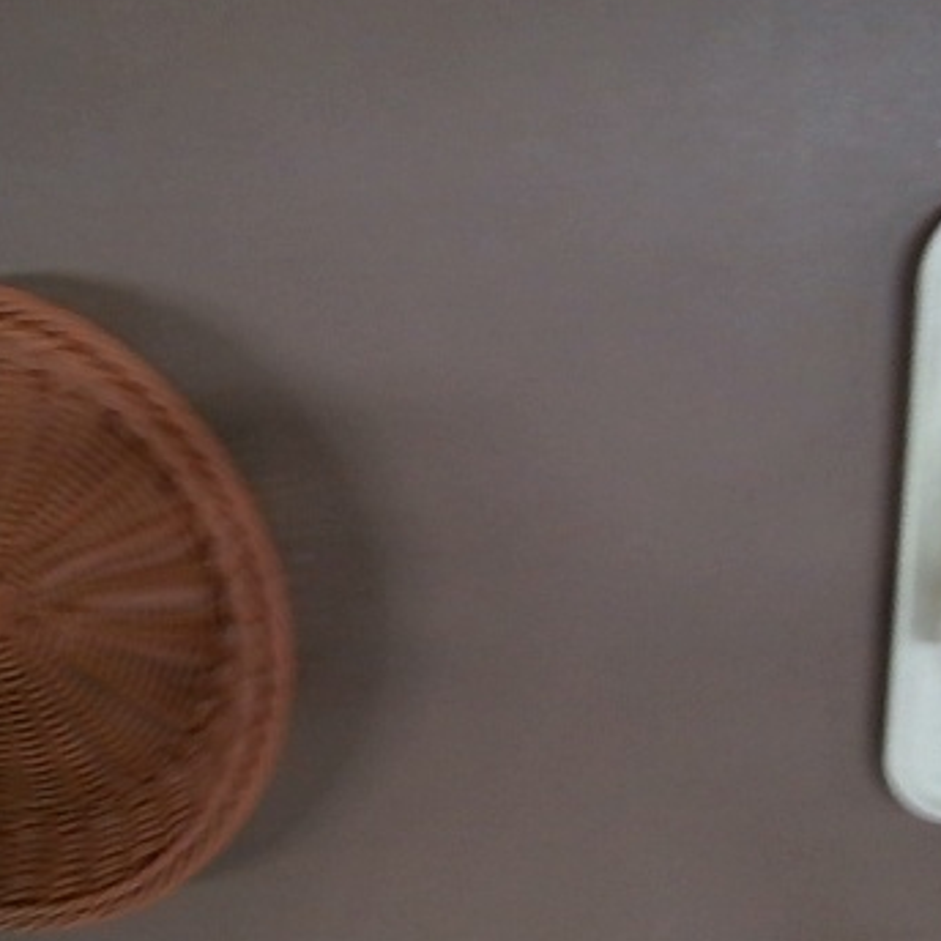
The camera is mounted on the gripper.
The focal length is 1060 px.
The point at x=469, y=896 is 0 millimetres above the table.
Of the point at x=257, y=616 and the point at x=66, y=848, the point at x=257, y=616 is higher.
